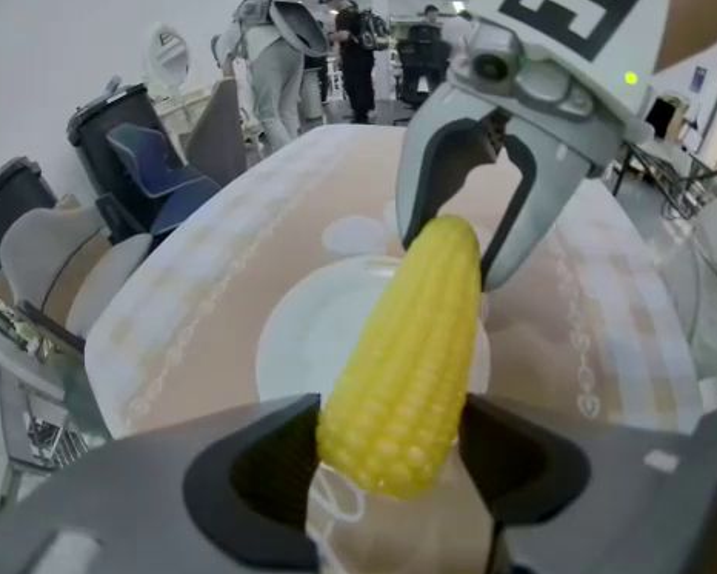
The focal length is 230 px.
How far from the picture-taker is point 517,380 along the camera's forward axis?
0.126 metres

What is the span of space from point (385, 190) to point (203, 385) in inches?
10.93

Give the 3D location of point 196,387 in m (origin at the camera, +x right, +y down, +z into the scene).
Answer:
(-0.121, 0.074, 0.148)

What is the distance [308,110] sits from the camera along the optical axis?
2960 mm

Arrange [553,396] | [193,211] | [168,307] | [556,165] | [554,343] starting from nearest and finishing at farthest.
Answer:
[556,165], [553,396], [554,343], [168,307], [193,211]

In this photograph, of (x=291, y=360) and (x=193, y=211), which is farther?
(x=193, y=211)

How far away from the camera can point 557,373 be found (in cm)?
12.3

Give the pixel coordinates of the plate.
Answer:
[299, 343]

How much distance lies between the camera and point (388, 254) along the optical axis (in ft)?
0.683

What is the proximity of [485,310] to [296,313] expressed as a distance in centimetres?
14.4

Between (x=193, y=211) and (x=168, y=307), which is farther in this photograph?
(x=193, y=211)

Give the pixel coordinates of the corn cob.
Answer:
(408, 353)

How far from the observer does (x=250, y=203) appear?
29.4 cm

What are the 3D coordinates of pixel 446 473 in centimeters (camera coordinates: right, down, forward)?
(4.6, 10.4, 10.2)

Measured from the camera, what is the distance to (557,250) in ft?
0.624

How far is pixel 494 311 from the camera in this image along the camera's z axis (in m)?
0.160

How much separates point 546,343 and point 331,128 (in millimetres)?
570

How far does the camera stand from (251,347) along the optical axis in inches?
6.52

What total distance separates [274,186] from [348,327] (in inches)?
10.13
